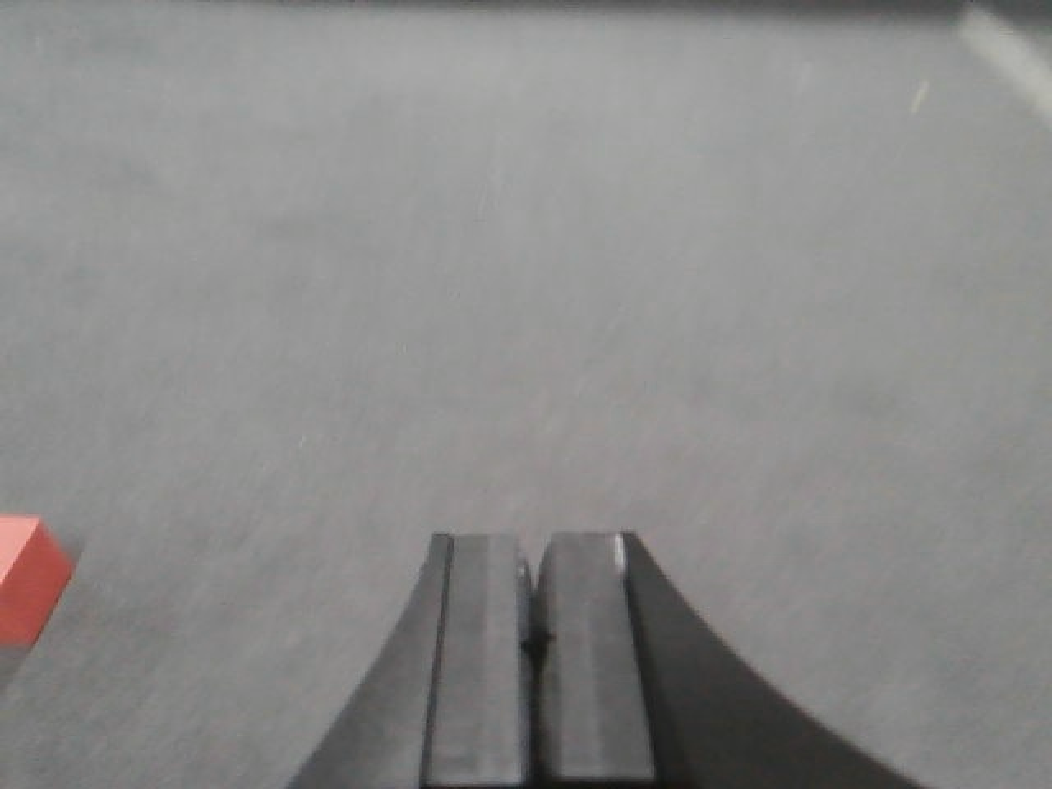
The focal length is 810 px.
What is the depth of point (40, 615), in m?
0.318
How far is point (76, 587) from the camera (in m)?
0.332
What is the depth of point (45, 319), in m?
0.460
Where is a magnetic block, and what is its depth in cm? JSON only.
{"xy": [25, 576], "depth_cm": 30.9}
